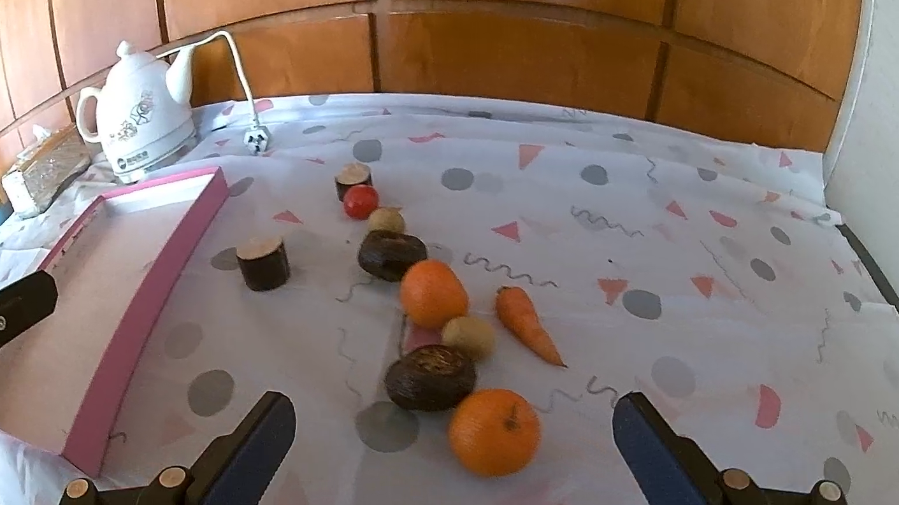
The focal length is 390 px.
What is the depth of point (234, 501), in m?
0.07
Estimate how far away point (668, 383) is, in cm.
20.0
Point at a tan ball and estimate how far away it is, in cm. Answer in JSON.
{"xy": [387, 221], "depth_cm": 28.4}
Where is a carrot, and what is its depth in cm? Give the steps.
Position in the image: (529, 325)
Edge pixels: (502, 286), (541, 360)
Span in pixels = √((541 − 502)² + (360 − 286)²) = 84 px
Real span ≈ 5.0 cm
Depth = focal length × real span / span in pixels = 390 × 5.0 / 84 = 23.2 cm
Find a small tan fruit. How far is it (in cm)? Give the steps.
Position in the image: (469, 337)
Edge pixels: (445, 323), (494, 348)
Span in pixels = √((494 − 445)² + (348 − 323)²) = 55 px
Real span ≈ 2.9 cm
Depth = focal length × real span / span in pixels = 390 × 2.9 / 55 = 20.6 cm
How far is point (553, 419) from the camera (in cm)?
18.5
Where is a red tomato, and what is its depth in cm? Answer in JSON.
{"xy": [360, 202], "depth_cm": 30.5}
